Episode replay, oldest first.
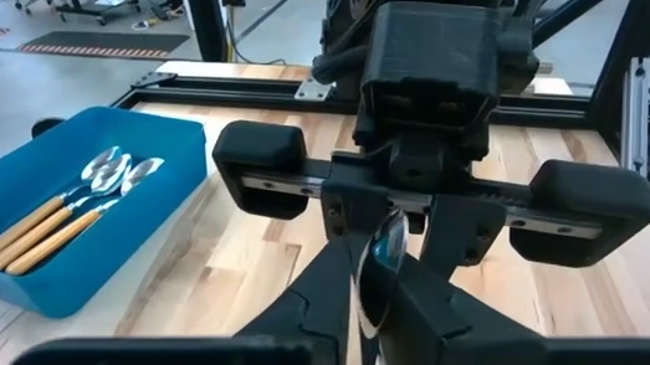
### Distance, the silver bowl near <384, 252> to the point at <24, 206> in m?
0.517 m

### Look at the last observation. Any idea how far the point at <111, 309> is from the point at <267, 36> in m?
3.326 m

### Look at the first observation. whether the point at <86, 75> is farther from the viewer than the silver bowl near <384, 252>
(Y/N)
Y

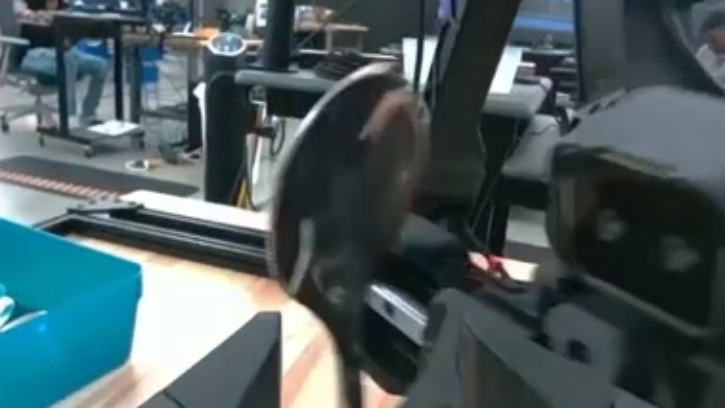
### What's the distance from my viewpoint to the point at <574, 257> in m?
0.171 m

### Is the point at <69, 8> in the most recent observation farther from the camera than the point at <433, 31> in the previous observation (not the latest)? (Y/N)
Y

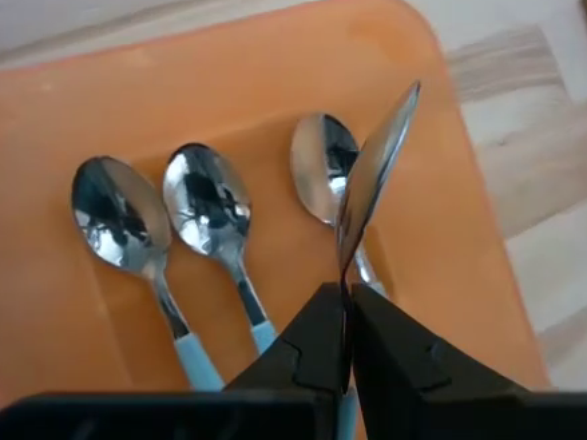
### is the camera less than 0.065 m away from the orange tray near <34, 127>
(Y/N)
N

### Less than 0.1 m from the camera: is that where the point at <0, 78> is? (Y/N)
N

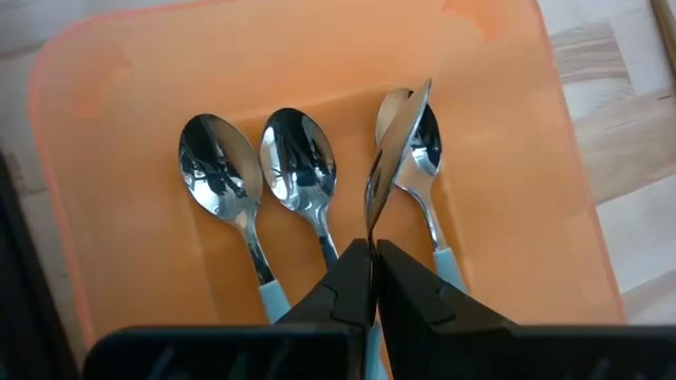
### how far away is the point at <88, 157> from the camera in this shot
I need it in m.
0.134 m

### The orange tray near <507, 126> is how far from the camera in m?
0.161 m

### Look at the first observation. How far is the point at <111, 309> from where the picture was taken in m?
0.356 m

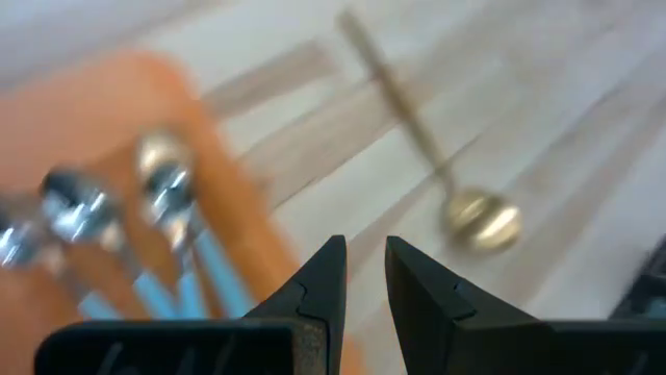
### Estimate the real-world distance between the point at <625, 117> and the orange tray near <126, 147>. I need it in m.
0.425 m

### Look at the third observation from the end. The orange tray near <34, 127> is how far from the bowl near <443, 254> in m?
0.167 m

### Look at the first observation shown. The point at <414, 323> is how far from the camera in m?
0.067 m

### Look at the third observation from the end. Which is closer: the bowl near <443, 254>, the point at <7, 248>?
the point at <7, 248>

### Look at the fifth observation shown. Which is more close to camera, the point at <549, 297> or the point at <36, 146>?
the point at <36, 146>

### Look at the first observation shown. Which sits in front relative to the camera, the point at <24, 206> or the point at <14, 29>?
the point at <24, 206>

